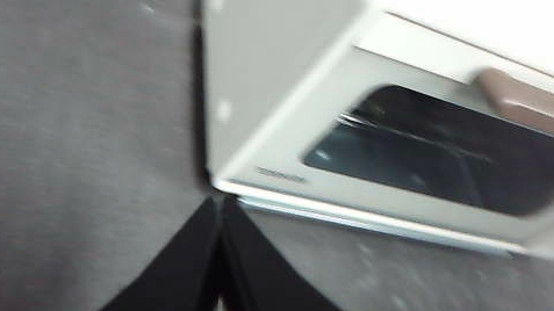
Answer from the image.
In the left-right direction, the oven at (362,72) is displaced from the claw by 3.0 inches right.
In the pointing direction, the distance still to close between the jaws and the oven at (362,72) is 6.5 inches.
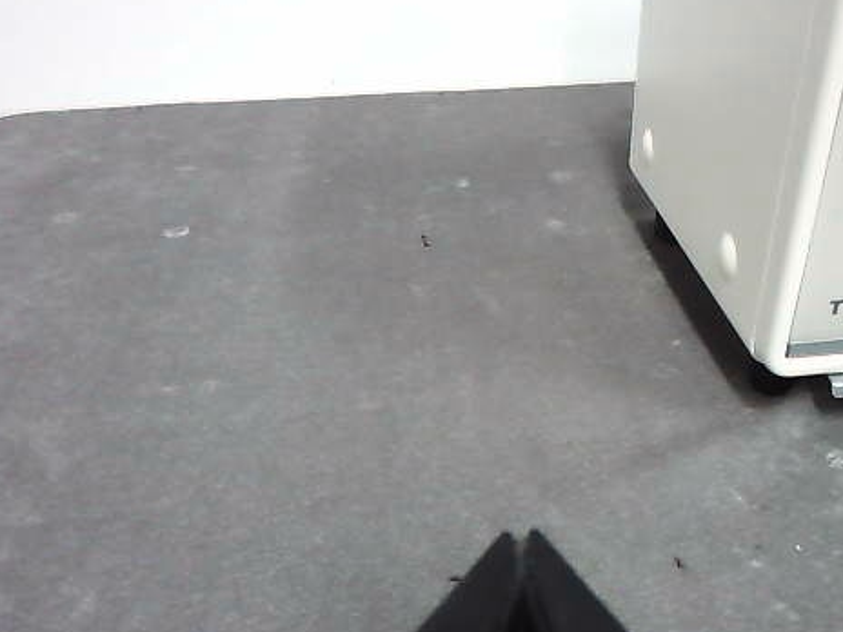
In the left-right direction, the oven at (836,137) is displaced from the claw by 4.0 inches right.
In the pointing direction, the distance still to close between the jaws and the oven at (836,137) is 6.7 inches.
